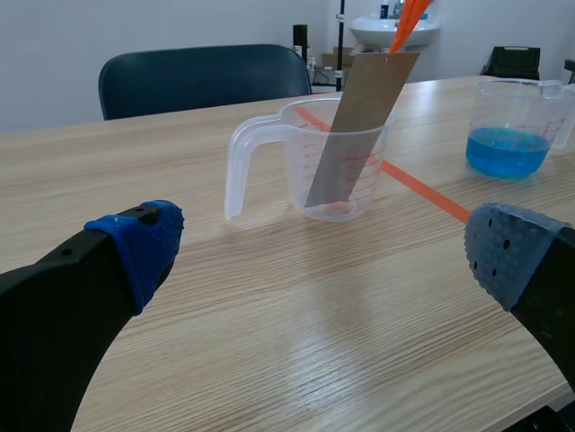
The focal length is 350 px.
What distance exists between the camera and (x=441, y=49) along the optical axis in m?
2.218

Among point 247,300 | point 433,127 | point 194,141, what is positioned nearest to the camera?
point 247,300

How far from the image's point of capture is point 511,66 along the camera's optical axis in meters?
2.239

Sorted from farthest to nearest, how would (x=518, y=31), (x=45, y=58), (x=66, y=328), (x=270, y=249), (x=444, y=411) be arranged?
(x=518, y=31)
(x=45, y=58)
(x=270, y=249)
(x=444, y=411)
(x=66, y=328)

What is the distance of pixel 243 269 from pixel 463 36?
8.280 ft

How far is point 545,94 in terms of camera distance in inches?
14.80

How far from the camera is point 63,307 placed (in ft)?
0.224

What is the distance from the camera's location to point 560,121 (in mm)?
349

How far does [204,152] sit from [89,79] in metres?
1.292

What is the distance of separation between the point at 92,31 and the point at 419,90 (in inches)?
50.25

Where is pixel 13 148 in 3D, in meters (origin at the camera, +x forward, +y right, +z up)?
(0.473, -0.375, 0.101)

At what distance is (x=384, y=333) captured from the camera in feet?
0.695

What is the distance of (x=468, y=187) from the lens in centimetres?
36.6

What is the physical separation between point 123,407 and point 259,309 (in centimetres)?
9.1

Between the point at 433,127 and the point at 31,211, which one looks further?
the point at 433,127

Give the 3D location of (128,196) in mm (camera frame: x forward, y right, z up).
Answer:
(357, -164, 26)

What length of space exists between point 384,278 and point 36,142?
50.8 centimetres

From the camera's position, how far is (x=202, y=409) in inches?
6.86

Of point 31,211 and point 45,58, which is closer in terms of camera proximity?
point 31,211

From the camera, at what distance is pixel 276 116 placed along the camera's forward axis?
0.933 ft

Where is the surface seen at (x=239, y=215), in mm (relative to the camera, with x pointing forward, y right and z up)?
(325, -47, 6)

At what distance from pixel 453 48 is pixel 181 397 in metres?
2.602
